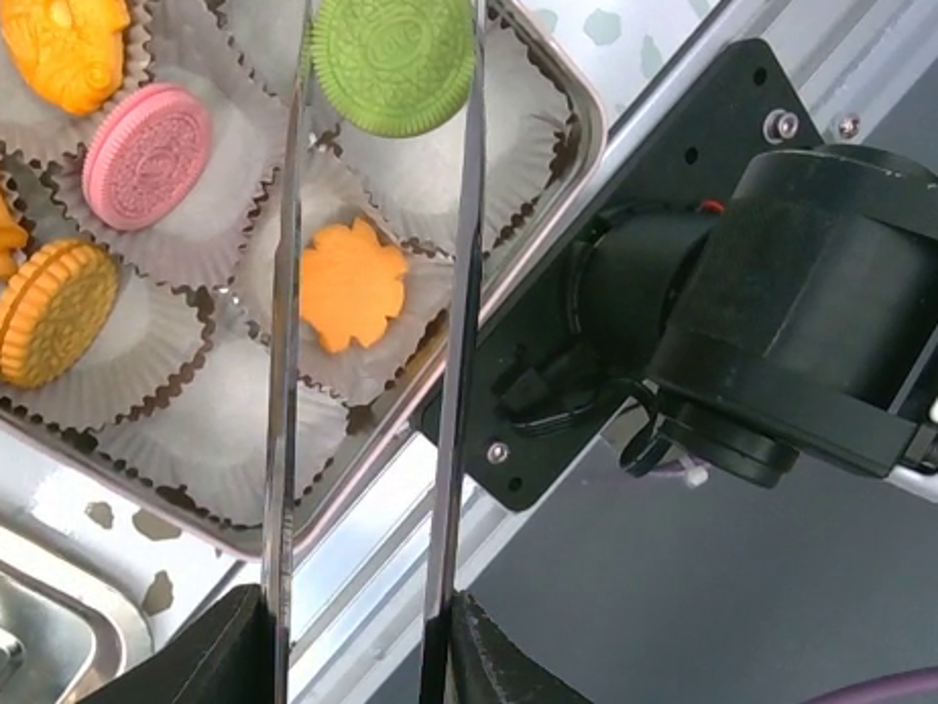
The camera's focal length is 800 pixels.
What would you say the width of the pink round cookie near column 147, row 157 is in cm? approximately 4.3 cm
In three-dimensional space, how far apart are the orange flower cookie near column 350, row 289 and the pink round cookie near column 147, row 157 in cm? approximately 7.7 cm
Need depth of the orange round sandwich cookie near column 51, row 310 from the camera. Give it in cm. approximately 21.9 cm
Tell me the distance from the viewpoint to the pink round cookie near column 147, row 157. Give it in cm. approximately 22.4 cm
